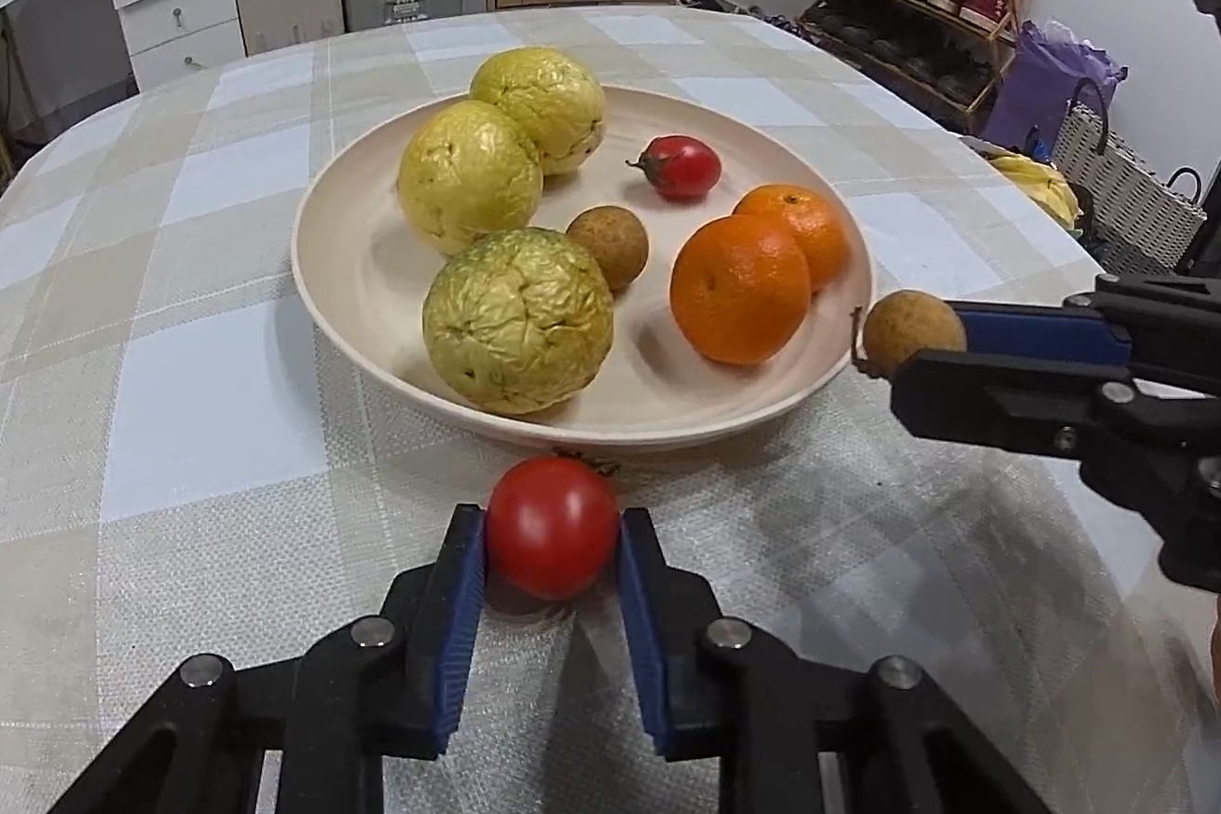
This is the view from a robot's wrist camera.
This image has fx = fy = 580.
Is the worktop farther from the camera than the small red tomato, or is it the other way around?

the small red tomato

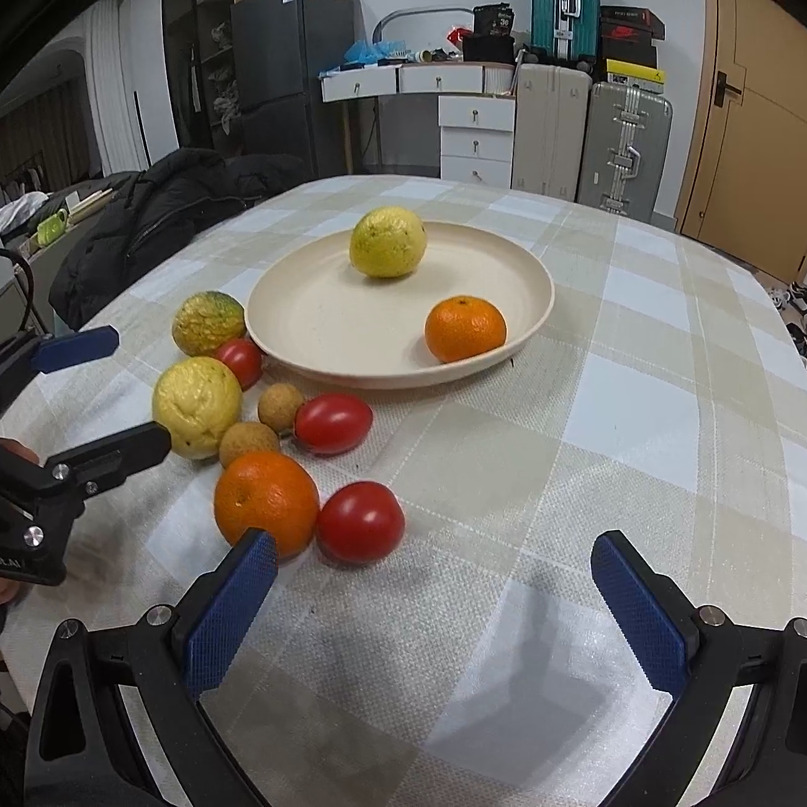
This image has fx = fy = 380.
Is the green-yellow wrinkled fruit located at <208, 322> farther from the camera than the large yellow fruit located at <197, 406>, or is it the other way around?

the green-yellow wrinkled fruit

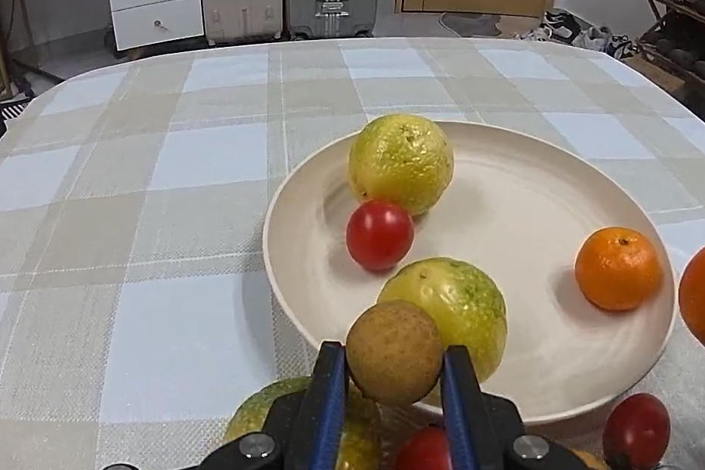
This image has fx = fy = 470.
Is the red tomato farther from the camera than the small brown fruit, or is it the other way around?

the red tomato

